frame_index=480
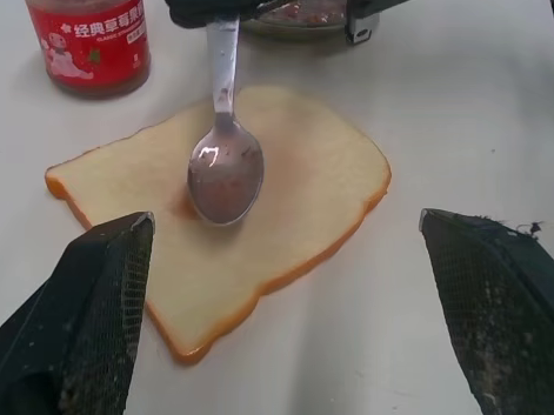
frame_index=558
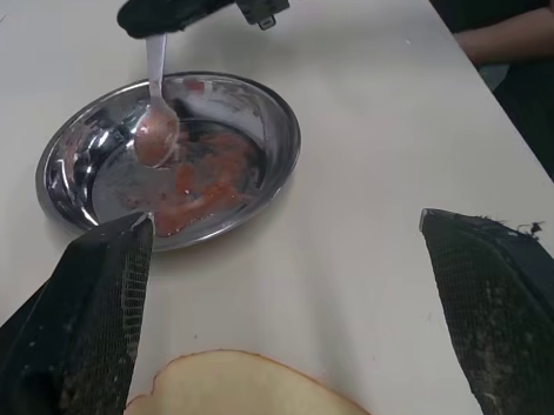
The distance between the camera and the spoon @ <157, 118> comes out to 27.3cm.
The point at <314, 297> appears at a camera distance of 20.0cm.
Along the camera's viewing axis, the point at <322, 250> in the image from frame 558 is 21.6cm out.
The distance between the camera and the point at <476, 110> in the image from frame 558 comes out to 27.8cm.
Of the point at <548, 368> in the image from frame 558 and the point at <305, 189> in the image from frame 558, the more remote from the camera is the point at <305, 189> in the image from frame 558.
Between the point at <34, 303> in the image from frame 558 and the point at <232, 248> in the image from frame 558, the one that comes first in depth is the point at <34, 303> in the image from frame 558.
